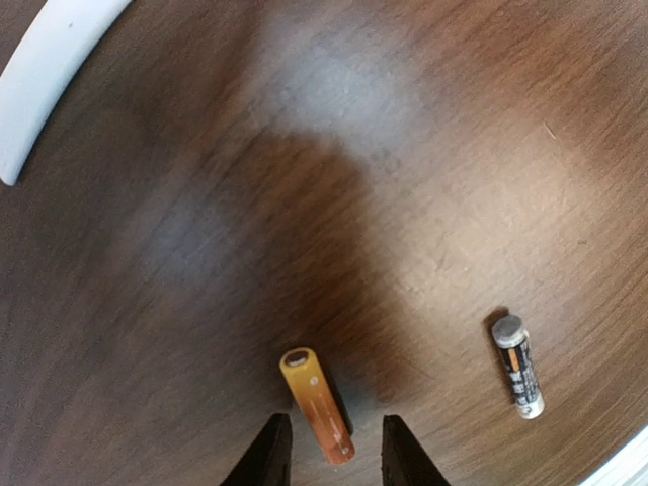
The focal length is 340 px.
[request] With x increasing rightward in the image, would sorting the list [the white strip at (88, 19), the tiny orange battery at (300, 367)] by ascending x leave it unchanged? Return JSON.
[reply] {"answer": "yes"}
[request] If I drag the white strip at (88, 19) straight toward the tiny orange battery at (300, 367), which way does it move in the image, left or right? Return JSON.
[reply] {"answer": "right"}
